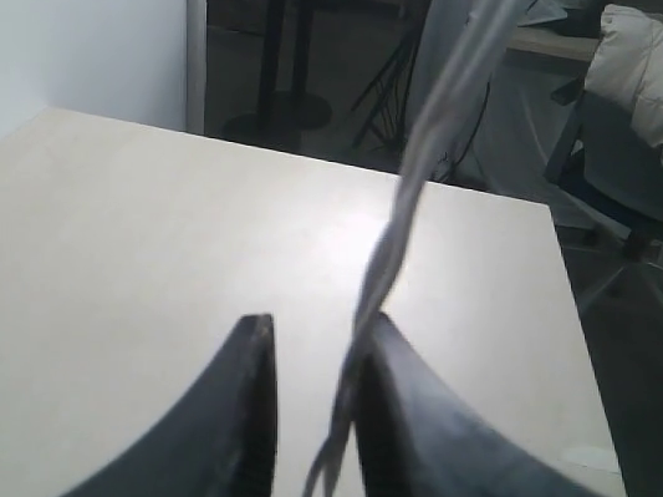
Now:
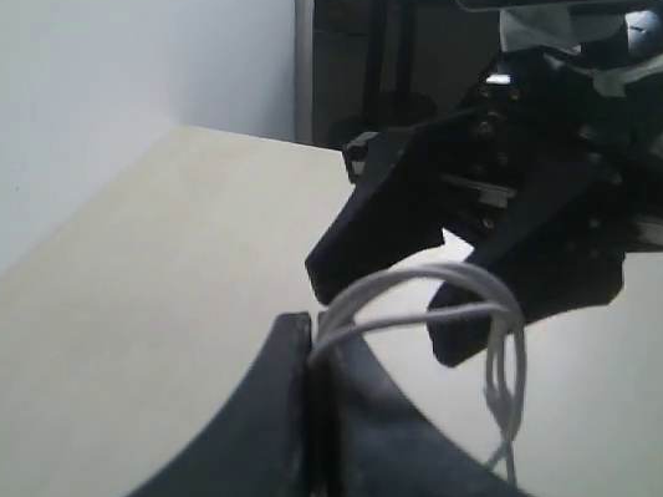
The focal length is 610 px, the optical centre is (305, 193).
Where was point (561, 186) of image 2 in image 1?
moved
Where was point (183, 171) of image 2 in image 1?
[54, 158]
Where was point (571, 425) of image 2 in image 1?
hidden
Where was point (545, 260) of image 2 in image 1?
moved
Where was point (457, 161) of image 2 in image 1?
moved
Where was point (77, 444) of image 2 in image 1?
out of view
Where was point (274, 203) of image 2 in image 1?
[159, 195]
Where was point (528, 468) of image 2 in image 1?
hidden
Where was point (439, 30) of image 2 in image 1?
[334, 35]
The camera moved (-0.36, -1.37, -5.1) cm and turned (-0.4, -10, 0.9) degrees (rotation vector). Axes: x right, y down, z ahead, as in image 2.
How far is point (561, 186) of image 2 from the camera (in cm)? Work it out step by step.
In image 1: it moved, so can't triangulate
Estimated depth: about 20.1 cm
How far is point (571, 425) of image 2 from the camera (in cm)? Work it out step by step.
In image 1: hidden, so can't triangulate
Estimated depth: about 51.3 cm
